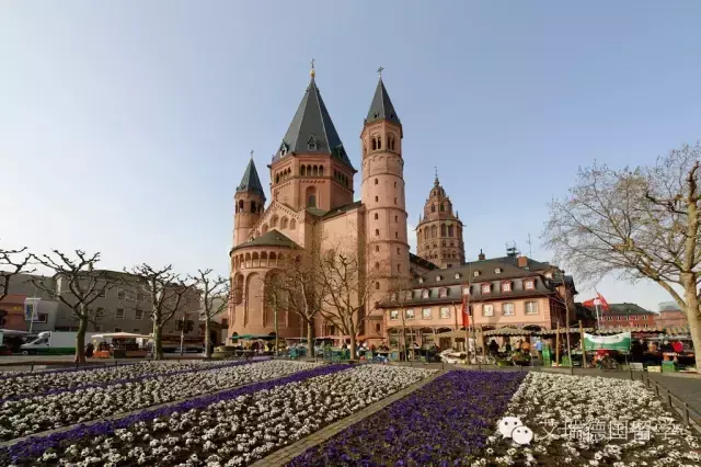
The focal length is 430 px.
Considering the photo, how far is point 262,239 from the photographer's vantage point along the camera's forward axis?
65.1m

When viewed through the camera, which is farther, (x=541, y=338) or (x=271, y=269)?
(x=271, y=269)

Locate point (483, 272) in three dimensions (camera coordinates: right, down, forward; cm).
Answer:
(1649, 482, 5334)

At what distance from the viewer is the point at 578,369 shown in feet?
81.0

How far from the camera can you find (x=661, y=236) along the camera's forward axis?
2345 cm

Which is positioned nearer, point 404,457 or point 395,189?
point 404,457

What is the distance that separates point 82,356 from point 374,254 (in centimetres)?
3757

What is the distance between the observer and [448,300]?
52.4 metres

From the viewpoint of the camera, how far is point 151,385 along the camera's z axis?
17.2 meters

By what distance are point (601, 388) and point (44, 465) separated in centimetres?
1695

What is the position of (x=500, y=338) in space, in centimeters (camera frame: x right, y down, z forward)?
(1653, 1156, 4759)

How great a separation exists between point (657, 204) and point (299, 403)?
69.1ft

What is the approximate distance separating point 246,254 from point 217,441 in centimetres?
5690

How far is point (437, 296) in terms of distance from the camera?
179ft

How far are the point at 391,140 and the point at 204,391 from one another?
177ft

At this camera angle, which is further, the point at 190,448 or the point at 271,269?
the point at 271,269

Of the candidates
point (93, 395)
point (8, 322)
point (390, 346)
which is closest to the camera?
point (93, 395)

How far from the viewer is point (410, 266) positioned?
6769 centimetres

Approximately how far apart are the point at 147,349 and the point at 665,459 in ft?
177

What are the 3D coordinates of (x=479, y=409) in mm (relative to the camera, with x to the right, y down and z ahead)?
(3627, 4955, 12133)

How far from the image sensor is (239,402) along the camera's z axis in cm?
1288

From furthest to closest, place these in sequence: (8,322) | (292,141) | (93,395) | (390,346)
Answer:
(292,141)
(8,322)
(390,346)
(93,395)

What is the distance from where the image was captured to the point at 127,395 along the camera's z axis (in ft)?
48.0
